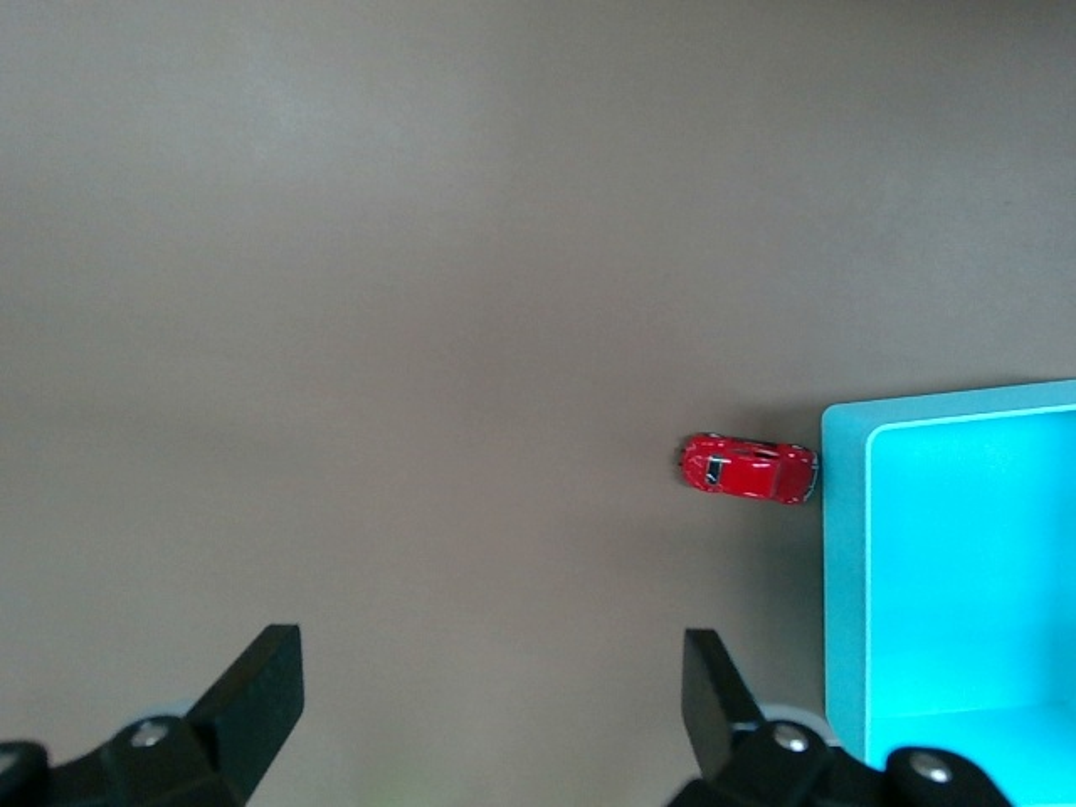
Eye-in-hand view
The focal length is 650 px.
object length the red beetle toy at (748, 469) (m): 0.11
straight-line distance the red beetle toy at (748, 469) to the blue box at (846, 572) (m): 0.11
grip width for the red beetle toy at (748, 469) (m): 0.04
